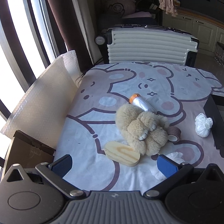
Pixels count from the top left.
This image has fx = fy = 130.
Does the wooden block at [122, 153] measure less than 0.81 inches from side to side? no
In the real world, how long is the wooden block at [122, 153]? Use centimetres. 9.4 centimetres
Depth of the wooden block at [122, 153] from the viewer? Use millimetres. 310 millimetres
